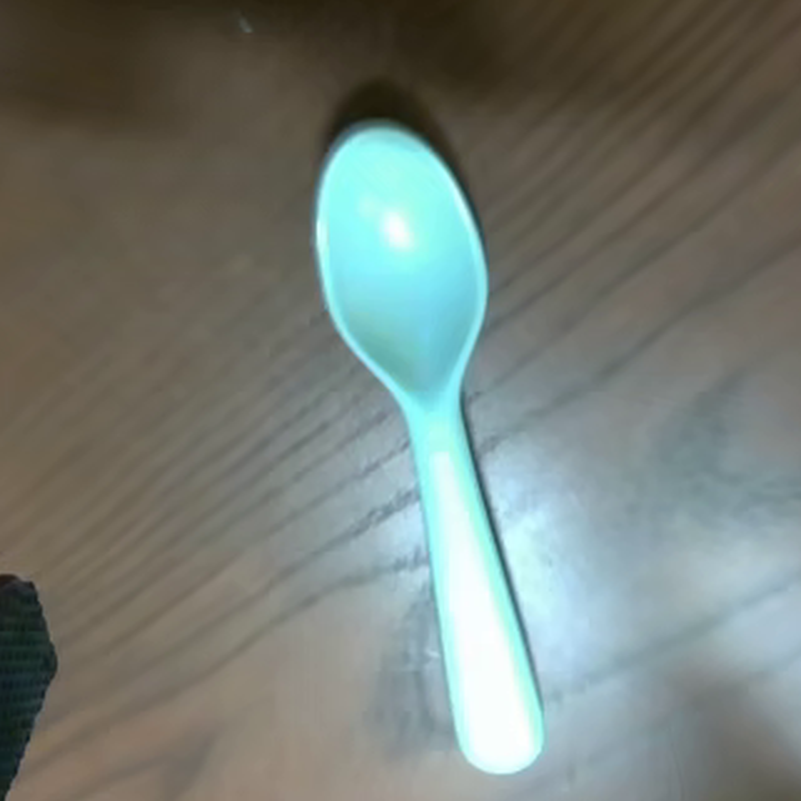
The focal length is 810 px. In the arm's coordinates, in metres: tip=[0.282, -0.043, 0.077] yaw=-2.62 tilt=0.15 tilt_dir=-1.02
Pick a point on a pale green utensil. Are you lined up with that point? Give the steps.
Pale green utensil: pixel (405, 278)
Going straight down, the gripper lands at: (425, 420)
Error right in the image: about -0.003 m
Error up in the image: about 0.031 m
Image right, in the arm's axes = (cos(yaw), sin(yaw)) = (cos(-2.62), sin(-2.62)) = (-0.867, -0.498)
Image up, in the arm's axes = (-sin(yaw), cos(yaw)) = (0.498, -0.867)
Move = error right * image right + error up * image up = -0.003 * (-0.867, -0.498) + 0.031 * (0.498, -0.867) = (0.018, -0.025) m
Goal = tip + move = (0.282, -0.043) + (0.018, -0.025) = (0.300, -0.068) m
Length of the move = sqrt(0.018^2 + (-0.025)^2) = 0.031 m
Lined up (within 0.02 m)? 0.031 >= 0.02, so no
